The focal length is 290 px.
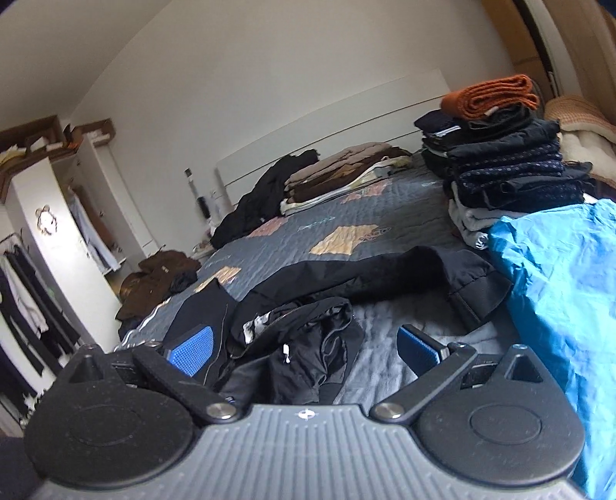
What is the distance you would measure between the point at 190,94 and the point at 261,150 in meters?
0.768

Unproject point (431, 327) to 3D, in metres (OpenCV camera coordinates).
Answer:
(0.180, 0.096, 0.378)

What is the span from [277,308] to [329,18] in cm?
181.7

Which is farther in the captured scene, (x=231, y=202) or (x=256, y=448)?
(x=231, y=202)

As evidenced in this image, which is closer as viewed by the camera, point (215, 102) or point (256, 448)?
point (256, 448)

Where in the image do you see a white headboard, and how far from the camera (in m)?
(347, 127), 1.603 m

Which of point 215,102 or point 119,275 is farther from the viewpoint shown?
point 119,275

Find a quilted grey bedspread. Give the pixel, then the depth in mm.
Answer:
(347, 231), 922 mm

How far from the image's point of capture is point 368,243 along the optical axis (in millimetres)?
753

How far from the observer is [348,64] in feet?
4.791

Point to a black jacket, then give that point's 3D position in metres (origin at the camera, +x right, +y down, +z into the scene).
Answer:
(347, 281), at (0.073, 0.037, 0.509)

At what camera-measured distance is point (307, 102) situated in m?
1.640

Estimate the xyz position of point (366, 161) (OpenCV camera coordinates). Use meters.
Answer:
(0.306, -0.497, 1.368)

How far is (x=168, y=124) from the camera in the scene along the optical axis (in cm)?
193.1

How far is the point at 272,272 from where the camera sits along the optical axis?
34.64 inches

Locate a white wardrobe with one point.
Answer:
(50, 231)

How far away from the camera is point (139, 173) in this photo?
7.256 ft

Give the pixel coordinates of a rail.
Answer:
(10, 236)

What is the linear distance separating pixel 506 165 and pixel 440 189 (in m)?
0.491

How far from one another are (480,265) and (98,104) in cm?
312.4

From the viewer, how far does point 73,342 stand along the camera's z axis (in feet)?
5.015

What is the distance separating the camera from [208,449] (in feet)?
0.147
